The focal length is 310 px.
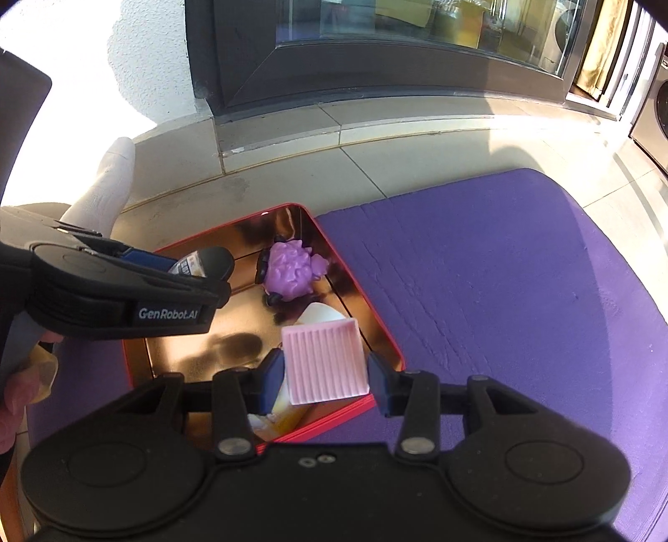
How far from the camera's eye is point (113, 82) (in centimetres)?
24.9

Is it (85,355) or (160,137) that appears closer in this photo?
(85,355)

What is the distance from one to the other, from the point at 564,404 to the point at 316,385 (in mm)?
282

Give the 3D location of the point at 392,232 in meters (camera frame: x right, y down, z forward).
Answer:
(0.075, -0.059, 0.350)

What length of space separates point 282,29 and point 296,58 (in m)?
0.062

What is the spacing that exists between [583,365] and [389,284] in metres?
0.257

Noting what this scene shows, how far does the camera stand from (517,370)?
261 millimetres

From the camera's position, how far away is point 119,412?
6.1 cm

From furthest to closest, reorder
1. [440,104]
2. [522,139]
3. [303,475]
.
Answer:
[522,139] > [440,104] > [303,475]

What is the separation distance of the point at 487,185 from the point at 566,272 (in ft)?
0.595

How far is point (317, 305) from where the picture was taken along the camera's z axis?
233mm

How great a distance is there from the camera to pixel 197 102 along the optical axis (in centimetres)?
37.2

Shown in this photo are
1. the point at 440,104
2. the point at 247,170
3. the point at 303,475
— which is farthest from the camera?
the point at 440,104

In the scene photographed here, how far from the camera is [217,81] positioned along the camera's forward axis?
38.3cm

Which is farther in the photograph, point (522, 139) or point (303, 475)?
point (522, 139)

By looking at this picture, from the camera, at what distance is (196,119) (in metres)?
0.341

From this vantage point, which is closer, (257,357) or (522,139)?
(257,357)

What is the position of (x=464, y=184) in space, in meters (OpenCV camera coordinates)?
(0.206, -0.151, 0.419)

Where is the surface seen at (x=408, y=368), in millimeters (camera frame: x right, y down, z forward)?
(72, 75, 262)

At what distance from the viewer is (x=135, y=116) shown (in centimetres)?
30.3

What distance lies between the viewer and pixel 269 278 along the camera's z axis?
9.98 inches

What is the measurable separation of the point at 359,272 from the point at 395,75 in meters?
0.450
